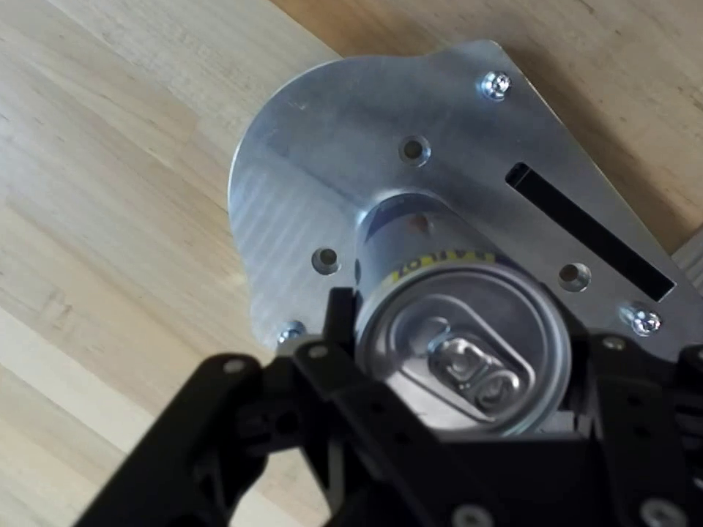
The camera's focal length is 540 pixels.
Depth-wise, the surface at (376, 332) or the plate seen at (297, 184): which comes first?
the surface at (376, 332)
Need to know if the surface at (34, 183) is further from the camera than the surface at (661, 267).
yes
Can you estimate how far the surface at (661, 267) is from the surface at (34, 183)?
336 mm
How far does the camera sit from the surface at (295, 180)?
260 mm
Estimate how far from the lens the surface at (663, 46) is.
257 mm
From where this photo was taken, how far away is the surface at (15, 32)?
287 mm
